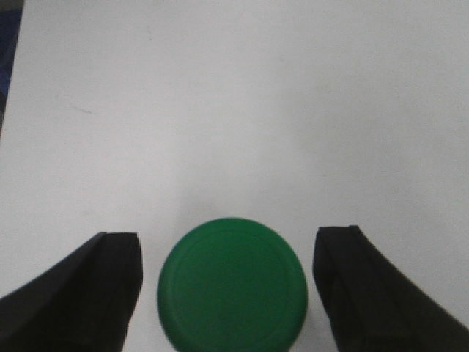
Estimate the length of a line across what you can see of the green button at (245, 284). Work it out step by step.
Actual size ≈ 4.2 cm
Edges: (158, 284), (306, 284)
Apparent size = 306 - 158 = 148 px
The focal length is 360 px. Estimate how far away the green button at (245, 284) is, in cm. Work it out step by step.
Depth = focal length × actual size / apparent size = 360 × 4.2 / 148 = 10.2 cm
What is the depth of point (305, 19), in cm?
25.6
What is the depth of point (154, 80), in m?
0.235
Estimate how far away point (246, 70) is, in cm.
23.5
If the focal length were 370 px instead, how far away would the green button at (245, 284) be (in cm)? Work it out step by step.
Depth = focal length × actual size / apparent size = 370 × 4.2 / 148 = 10.5 cm
